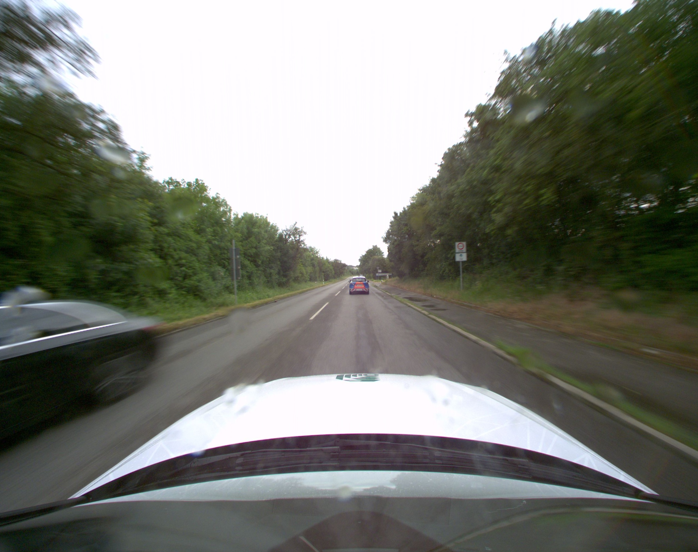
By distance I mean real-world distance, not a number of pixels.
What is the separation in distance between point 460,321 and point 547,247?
583 centimetres

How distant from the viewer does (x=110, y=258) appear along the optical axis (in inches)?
424

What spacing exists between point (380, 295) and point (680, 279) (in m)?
15.7

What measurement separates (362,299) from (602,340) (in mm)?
12538

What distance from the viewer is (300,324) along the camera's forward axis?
27.6 feet

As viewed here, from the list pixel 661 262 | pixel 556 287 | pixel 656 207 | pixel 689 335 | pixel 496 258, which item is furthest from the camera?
pixel 496 258

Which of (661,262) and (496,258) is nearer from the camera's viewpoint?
(661,262)

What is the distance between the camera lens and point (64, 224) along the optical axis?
9403 mm

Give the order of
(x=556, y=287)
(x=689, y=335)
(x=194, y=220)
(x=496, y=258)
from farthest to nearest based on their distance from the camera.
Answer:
(x=194, y=220) > (x=496, y=258) > (x=556, y=287) > (x=689, y=335)

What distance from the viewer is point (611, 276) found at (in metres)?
6.97

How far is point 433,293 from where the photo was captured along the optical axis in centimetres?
1732

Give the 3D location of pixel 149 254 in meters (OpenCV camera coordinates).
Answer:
(-10.51, -1.01, 13.44)

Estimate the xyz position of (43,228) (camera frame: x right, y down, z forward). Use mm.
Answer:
(-9957, -1464, 8382)

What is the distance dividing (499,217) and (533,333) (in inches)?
157

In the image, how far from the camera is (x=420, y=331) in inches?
276

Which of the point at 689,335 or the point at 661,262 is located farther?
the point at 661,262

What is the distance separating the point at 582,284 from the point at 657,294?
158 centimetres

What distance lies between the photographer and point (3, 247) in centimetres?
827

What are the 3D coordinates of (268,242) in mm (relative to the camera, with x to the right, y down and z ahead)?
(-10305, -3747, 31561)

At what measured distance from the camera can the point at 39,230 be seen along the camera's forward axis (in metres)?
8.31

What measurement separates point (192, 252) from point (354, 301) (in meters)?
11.0

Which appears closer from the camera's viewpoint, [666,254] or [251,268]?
[666,254]

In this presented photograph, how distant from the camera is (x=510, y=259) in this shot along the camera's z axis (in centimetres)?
1310
